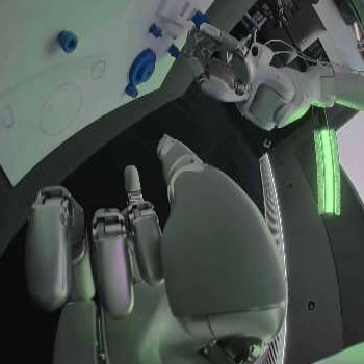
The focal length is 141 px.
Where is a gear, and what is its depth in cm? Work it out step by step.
Pixel: (142, 68)
Opposite edges: (129, 95), (151, 50)
Span in pixels = sqrt((151 - 129)^2 + (95 - 50)^2) = 50 px
Actual span: about 7.8 cm
Distance from the camera = focal length * actual span / span in pixels = 141 * 7.8 / 50 = 22.0 cm
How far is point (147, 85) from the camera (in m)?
0.295
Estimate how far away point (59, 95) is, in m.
0.112
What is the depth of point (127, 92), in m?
0.234
